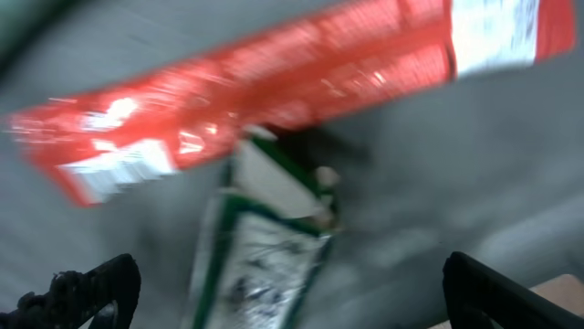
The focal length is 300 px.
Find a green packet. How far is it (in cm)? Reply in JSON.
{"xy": [260, 204], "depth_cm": 7.7}
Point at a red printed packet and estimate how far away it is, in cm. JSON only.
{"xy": [358, 55], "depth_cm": 7.6}
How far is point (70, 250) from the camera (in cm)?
11.2
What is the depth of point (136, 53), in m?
0.08
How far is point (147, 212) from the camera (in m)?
0.10
